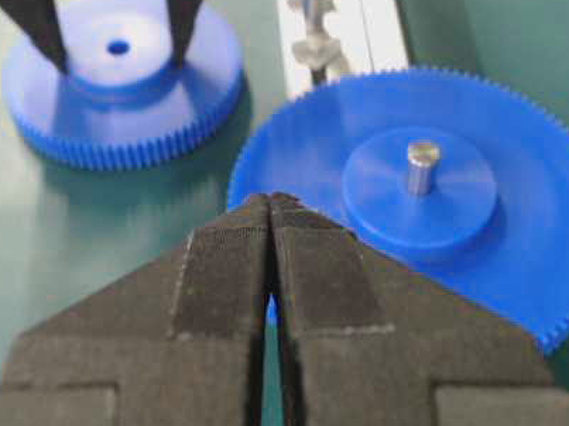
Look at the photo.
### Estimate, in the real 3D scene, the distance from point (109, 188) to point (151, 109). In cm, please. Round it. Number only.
4

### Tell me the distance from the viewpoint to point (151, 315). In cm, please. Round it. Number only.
10

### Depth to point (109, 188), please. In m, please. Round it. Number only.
0.44

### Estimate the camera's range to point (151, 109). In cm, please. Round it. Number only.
45

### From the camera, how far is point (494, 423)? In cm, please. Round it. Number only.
8

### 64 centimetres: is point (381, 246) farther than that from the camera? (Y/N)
N

